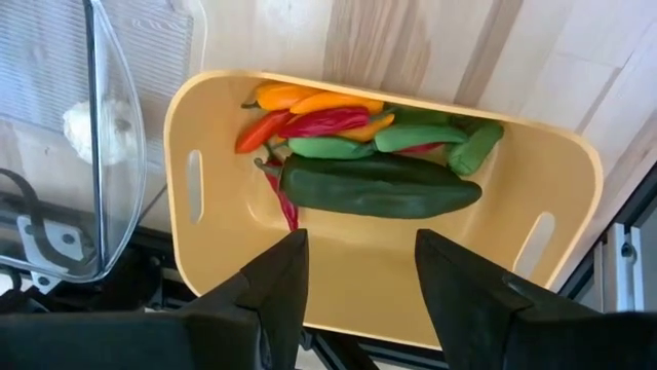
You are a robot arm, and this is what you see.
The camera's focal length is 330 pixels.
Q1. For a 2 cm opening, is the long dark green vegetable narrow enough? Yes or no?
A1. no

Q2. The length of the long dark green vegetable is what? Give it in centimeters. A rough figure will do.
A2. 12 cm

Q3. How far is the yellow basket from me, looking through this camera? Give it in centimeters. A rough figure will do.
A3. 19 cm

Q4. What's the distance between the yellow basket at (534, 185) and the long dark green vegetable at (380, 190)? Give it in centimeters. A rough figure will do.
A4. 9 cm

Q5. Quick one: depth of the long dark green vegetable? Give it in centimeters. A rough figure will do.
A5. 21 cm

